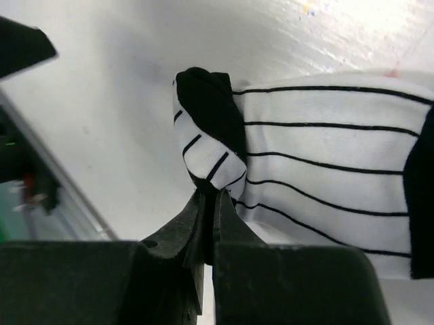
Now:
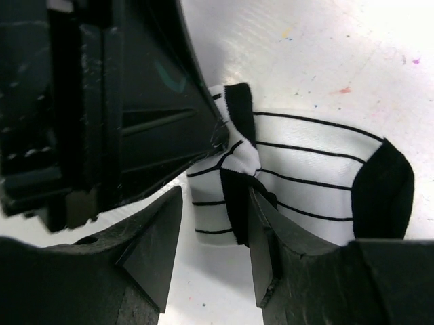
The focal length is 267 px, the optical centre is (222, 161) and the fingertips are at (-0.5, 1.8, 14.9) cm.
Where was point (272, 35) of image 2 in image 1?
[290, 12]
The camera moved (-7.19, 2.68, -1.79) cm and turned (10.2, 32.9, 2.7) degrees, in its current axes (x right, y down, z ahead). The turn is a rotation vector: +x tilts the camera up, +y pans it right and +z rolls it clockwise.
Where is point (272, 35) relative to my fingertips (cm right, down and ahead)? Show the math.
Match in image 1: (290, 12)
Lens distortion: small
Without the rotation = (290, 12) rotated by (-10.2, -32.9, -2.7) degrees = (127, 68)
Shift in x = 127 − 272 = -145 px
Pixels from centre = 127 − 222 = -95 px
Depth = (focal length × move right − pixels from centre × move ahead) ÷ shift = (267 × (-7.19) − (-95) × (-1.79)) ÷ (-145) = (-1919.73 − 170.05) ÷ (-145) = -2089.78 ÷ (-145) = 14.4 cm
Right of the camera = (x − centre x) × depth ÷ focal length = (272 − 222) × 14.4 ÷ 267 = 2.7 cm
Down from the camera = (y − centre y) × depth ÷ focal length = (35 − 161) × 14.4 ÷ 267 = -6.8 cm
From the fingertips = (right, down, depth) − fingertips = (2.7, -6.8, 14.4) − (-0.5, 1.8, 14.9) = (3.2, -8.6, -0.5) cm
Would closing now pinch that exact spot? no
